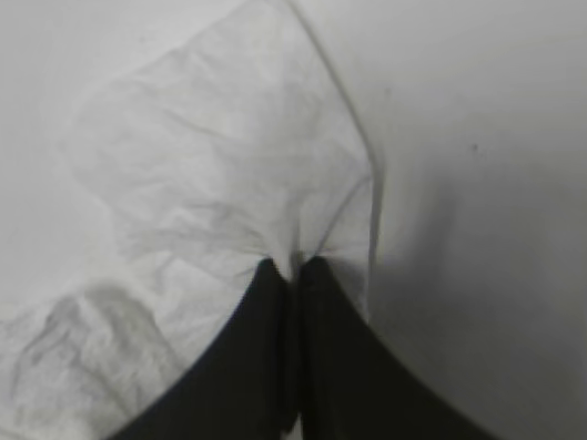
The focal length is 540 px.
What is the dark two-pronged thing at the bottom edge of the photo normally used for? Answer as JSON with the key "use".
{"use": "gripping and picking up objects"}
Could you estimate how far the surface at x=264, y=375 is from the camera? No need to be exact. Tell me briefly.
In this image, the depth of the surface at x=264, y=375 is roughly 8 cm.
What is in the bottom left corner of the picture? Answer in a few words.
A crumpled white tissue or paper
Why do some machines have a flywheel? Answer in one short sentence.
A flywheel stores rotational energy to keep the machine's speed steady.
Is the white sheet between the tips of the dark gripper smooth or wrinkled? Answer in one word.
Wrinkled
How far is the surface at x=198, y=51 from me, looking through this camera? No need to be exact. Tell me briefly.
The surface at x=198, y=51 lies at roughly 13 cm from the camera.
